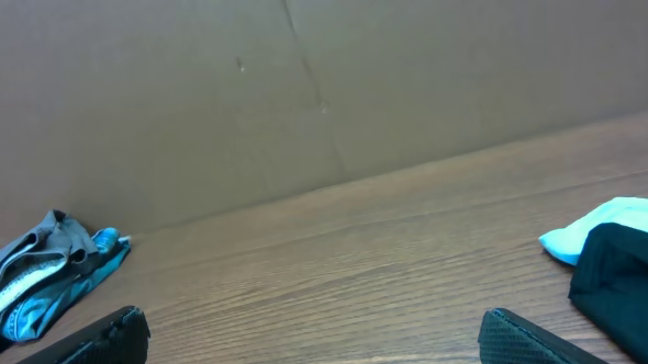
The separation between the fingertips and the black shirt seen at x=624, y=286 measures 29.0 cm.
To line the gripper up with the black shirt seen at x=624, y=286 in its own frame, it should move 23.2 cm right and 10.1 cm down.
